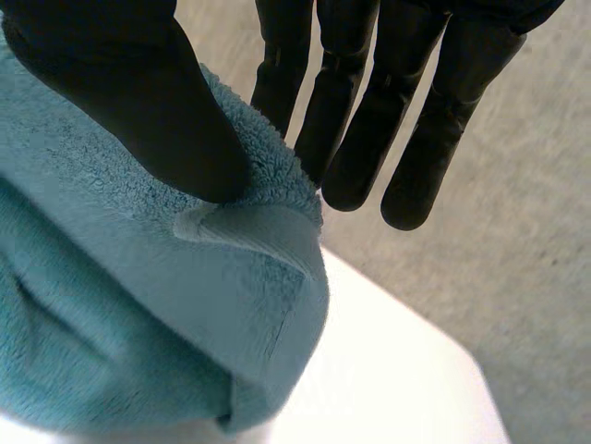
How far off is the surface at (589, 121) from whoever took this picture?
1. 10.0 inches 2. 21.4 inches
2. 21.4 inches
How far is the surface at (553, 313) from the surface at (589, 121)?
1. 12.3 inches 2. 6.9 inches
1. 12.3 inches
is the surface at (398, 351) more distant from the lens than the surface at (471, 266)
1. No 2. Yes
1. No
